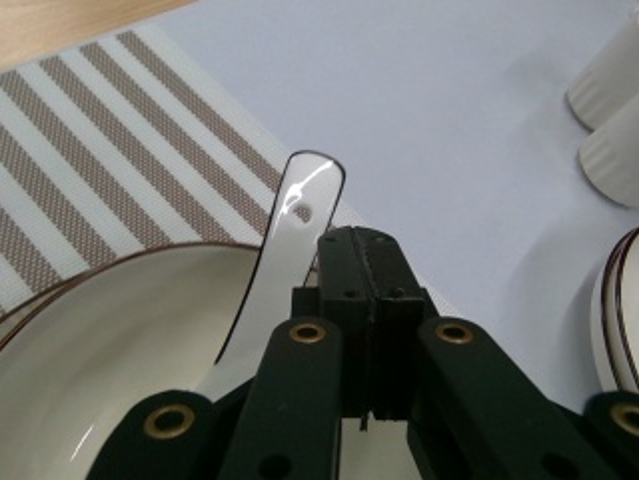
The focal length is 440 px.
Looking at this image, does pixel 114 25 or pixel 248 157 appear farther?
pixel 114 25

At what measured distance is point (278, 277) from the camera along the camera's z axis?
109mm

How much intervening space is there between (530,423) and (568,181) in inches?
11.12

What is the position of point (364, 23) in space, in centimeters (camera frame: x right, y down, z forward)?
(3.3, -15.9, 31.7)

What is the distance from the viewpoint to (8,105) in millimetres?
209

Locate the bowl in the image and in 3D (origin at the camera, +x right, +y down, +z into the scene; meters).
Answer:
(92, 371), at (-0.065, 0.037, 0.122)

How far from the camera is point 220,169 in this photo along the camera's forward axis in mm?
223

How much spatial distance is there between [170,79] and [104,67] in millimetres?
35

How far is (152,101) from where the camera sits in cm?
23.3

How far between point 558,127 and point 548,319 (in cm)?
16.0

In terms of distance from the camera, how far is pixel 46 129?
0.684 feet

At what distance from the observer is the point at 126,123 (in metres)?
0.222

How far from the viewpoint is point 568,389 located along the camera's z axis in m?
0.215

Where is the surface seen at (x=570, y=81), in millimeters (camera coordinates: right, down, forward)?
(203, -129, 351)

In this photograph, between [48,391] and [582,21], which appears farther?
[582,21]

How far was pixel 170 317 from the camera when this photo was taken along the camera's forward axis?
0.446 ft

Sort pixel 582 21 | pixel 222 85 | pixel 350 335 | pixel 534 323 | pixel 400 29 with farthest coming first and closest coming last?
pixel 582 21 > pixel 400 29 > pixel 222 85 > pixel 534 323 > pixel 350 335

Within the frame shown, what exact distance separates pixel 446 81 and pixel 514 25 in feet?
0.398
